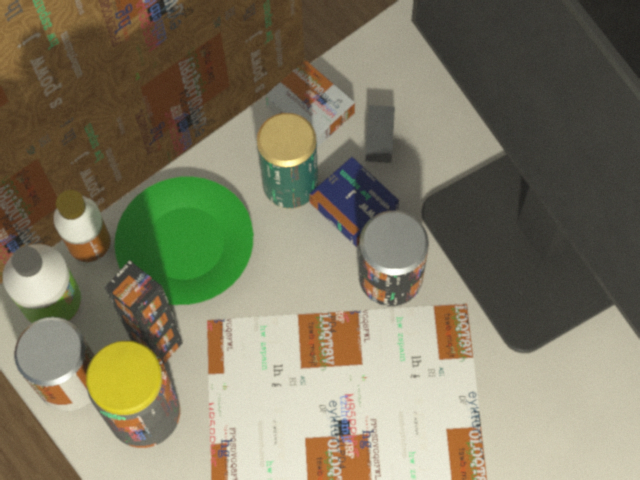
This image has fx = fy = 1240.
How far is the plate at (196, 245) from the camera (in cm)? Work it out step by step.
Physical size: about 15.9 cm
Edges: (132, 200), (239, 275)
Size in the image = sqrt((239 - 132)^2 + (275 - 200)^2) = 131 px
Depth = focal length * physical size / size in the image = 1240 * 15.9 / 131 = 150.5 cm
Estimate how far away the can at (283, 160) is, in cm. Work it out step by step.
Physical size: about 6.3 cm
Edges: (259, 162), (316, 159)
Size in the image = sqrt((316 - 259)^2 + (162 - 159)^2) = 57 px
Depth = focal length * physical size / size in the image = 1240 * 6.3 / 57 = 137.1 cm
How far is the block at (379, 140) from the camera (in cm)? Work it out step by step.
Physical size: about 6.7 cm
Edges: (378, 161), (381, 106)
Size in the image = sqrt((381 - 378)^2 + (161 - 106)^2) = 55 px
Depth = focal length * physical size / size in the image = 1240 * 6.7 / 55 = 151.1 cm
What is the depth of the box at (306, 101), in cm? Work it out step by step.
Physical size: about 8.9 cm
Edges: (282, 80), (337, 127)
Size in the image = sqrt((337 - 282)^2 + (127 - 80)^2) = 72 px
Depth = focal length * physical size / size in the image = 1240 * 8.9 / 72 = 153.3 cm
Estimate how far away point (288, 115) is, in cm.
137.2
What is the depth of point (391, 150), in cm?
146.1
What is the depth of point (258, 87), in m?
2.299
